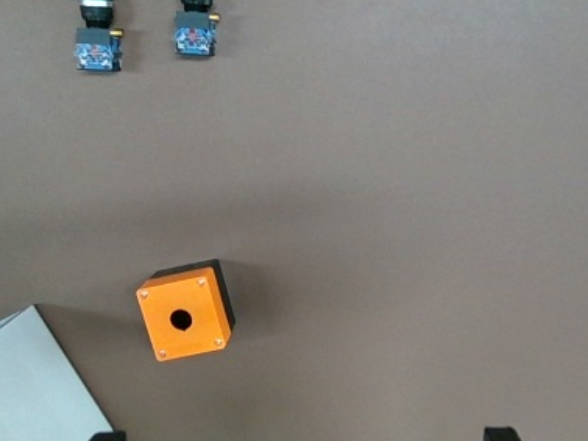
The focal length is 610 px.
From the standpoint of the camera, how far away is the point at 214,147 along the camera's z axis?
2.070 feet

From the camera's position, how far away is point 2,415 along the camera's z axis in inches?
21.81

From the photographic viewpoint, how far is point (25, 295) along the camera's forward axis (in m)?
0.684

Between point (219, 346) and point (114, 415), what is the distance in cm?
19.1

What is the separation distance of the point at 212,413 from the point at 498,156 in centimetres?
42.7

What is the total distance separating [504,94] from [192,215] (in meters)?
0.345

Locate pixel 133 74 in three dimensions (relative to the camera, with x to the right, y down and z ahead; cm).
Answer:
(-16.0, -14.7, 62.2)

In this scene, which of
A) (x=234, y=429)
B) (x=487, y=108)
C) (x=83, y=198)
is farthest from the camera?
(x=234, y=429)

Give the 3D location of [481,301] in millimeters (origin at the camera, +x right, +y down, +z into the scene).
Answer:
(204, 88, 642)

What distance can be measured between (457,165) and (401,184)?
0.200 ft

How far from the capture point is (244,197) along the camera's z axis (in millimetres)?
640

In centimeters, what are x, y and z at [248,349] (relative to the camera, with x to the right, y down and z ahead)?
(-4.9, 14.4, 67.8)

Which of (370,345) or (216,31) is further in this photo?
(370,345)

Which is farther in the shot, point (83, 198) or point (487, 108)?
point (83, 198)

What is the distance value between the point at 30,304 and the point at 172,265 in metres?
0.166

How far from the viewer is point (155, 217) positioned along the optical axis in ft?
2.142

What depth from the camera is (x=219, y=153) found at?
632 millimetres

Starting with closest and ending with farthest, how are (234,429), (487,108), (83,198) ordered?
(487,108) < (83,198) < (234,429)

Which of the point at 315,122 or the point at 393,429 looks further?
the point at 393,429

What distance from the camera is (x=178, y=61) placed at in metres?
0.615

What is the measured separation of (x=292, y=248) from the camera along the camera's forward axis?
64.8 cm

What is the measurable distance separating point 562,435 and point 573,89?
391mm

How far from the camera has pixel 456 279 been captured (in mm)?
639
